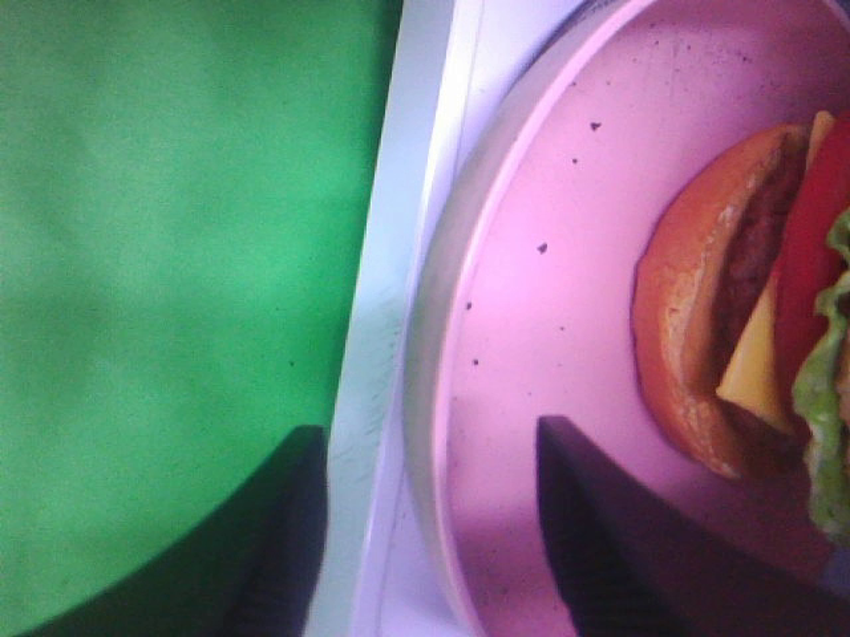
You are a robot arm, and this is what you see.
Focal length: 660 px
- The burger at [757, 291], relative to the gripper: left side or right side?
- Right.
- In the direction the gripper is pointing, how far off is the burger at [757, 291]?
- 2.3 inches.
